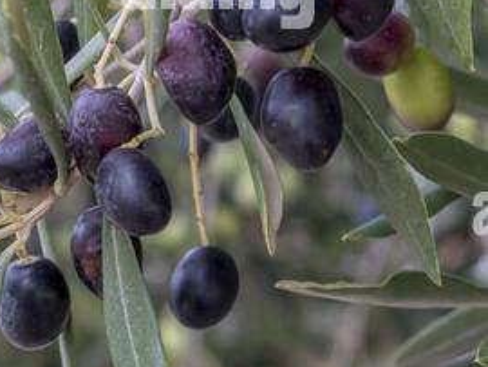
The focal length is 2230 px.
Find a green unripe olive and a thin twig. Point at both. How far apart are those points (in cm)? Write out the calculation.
Green unripe olive: at (422, 93), depth ≈ 45.0 cm
Thin twig: at (197, 183), depth ≈ 40.4 cm
Difference across the image ≈ 4.7 cm
Depth difference = 45.0 − 40.4 = 4.6 cm
Total distance = √(difference across the image² + depth difference²) = √(4.7² + 4.6²) = 6.6 cm
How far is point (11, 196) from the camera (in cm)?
38.7
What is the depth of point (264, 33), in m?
0.362
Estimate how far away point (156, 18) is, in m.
0.359
